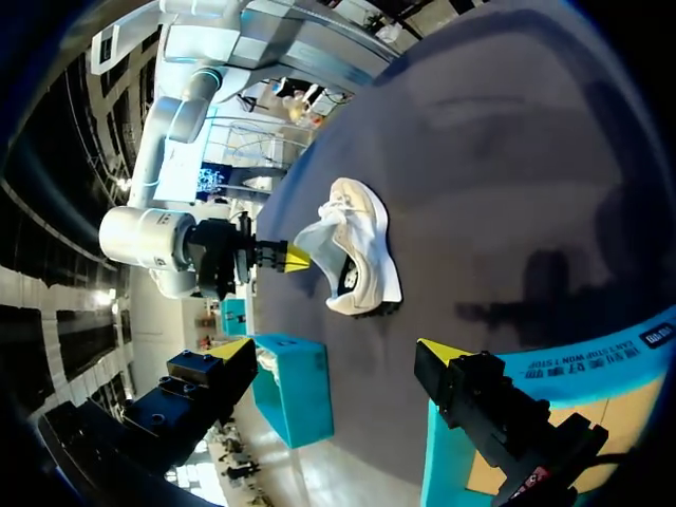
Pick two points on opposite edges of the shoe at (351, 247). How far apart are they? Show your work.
Real size: about 20.8 cm
Endpoints: (327, 202), (381, 304)
Size in pixels = sqrt((381 - 327)^2 + (304 - 202)^2) = 115 px
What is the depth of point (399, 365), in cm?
36.0
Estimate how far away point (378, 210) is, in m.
0.40
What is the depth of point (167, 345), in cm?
568.3
